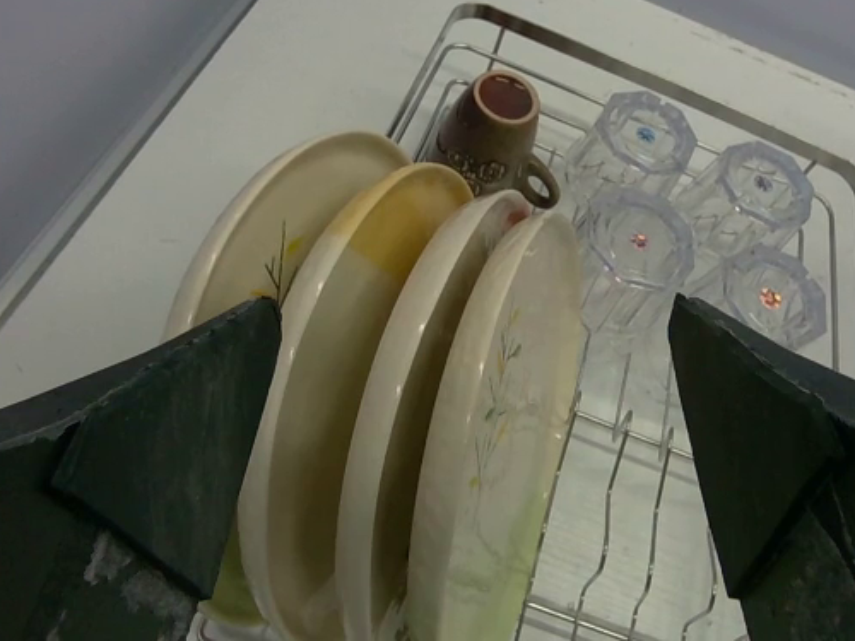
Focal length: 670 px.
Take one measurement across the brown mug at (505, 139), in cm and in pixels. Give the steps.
Actual size ≈ 7.5 cm
Opposite edges: (455, 105), (548, 169)
Size in the image = √((548 − 455)² + (169 − 105)²) = 113 px
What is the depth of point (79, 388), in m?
0.094
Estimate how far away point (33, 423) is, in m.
0.081
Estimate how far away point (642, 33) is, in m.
0.647
